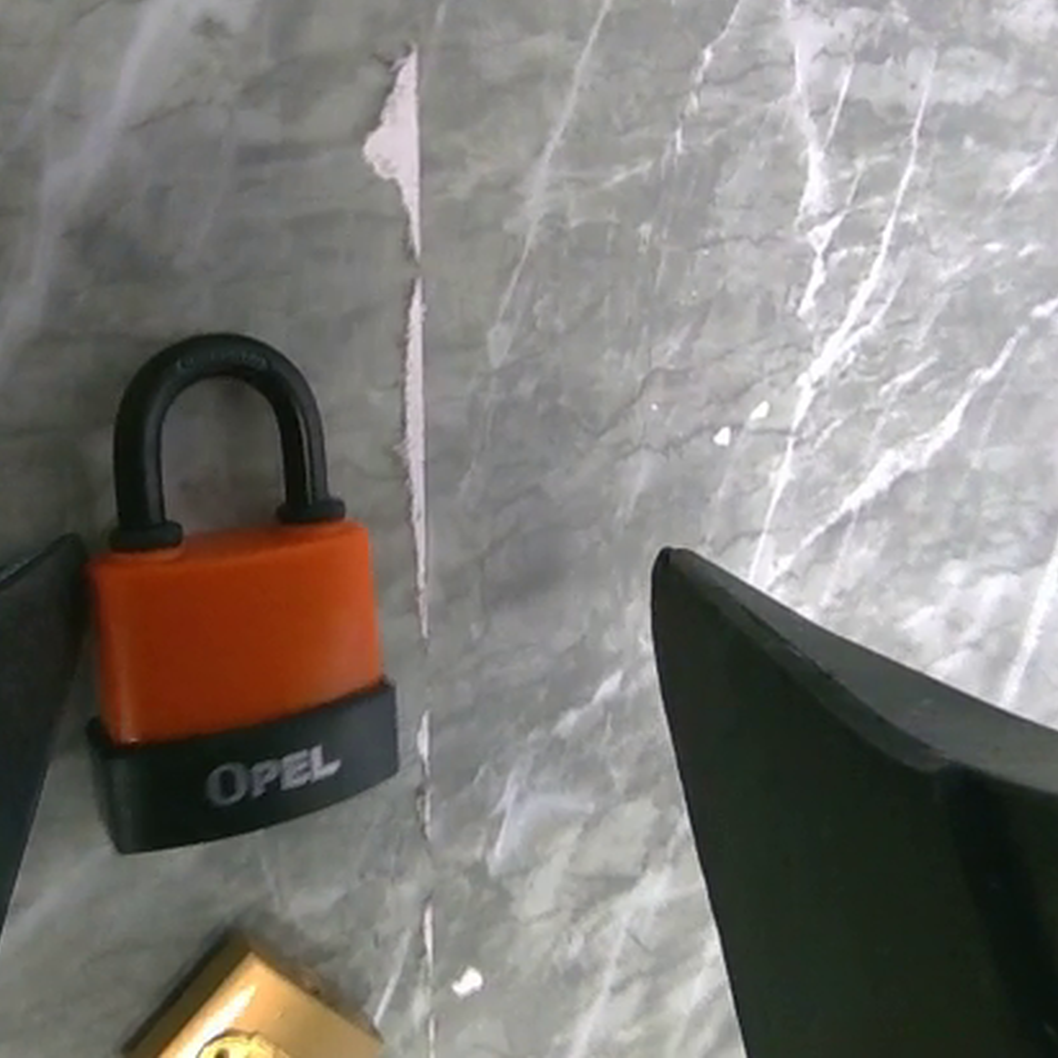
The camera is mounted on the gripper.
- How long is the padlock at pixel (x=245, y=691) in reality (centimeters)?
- 7.2 centimetres
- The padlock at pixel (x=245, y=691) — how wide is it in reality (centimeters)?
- 4.1 centimetres
